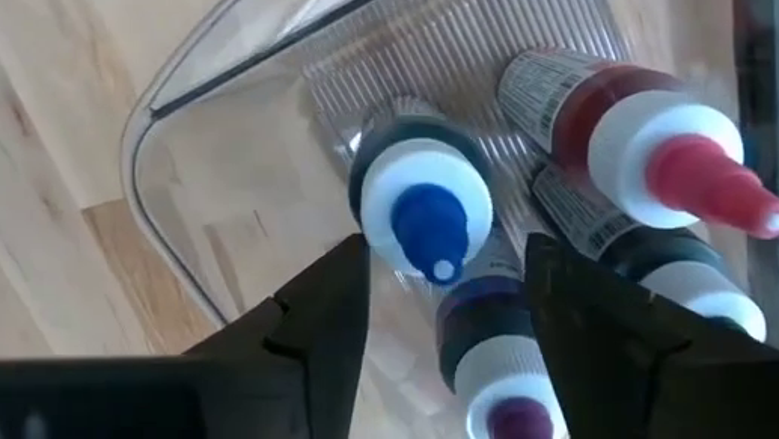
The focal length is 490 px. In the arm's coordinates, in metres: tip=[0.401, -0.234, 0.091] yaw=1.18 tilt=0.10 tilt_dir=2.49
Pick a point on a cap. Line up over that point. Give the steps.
Cap: pixel (701, 183)
Spot straight below the gripper: (448, 252)
Gap right in the picture ≈ 0.042 m
Gap up in the picture ≈ 0.022 m
Picture right, in the arm's axes = (cos(yaw), sin(yaw)) = (cos(1.18), sin(1.18)) = (0.381, 0.925)
Picture up, in the arm's axes = (-sin(yaw), cos(yaw)) = (-0.925, 0.381)
Move = gap right × picture right + gap up × picture up = 0.042 × (0.381, 0.925) + 0.022 × (-0.925, 0.381) = (-0.004, 0.047) m
New position = tip + move = (0.401, -0.234) + (-0.004, 0.047) = (0.397, -0.187) m
Length of the move = √((-0.004)² + 0.047²) = 0.047 m
Already lined up (within 0.02 m)? 0.047 ≥ 0.02, so no
